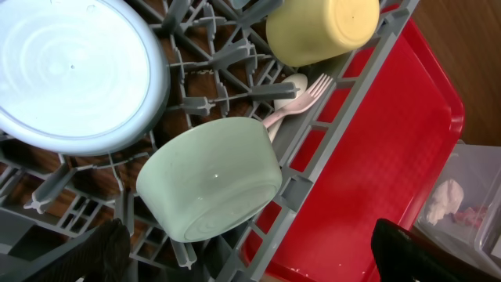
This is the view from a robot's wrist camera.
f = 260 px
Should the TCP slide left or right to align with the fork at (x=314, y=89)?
Right
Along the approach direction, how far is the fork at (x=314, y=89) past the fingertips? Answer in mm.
184 mm
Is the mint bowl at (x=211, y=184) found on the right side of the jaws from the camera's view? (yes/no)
No
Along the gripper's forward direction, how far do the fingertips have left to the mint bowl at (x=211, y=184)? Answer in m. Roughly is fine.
0.07 m
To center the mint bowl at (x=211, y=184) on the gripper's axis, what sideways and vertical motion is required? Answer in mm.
25 mm left, 27 mm down
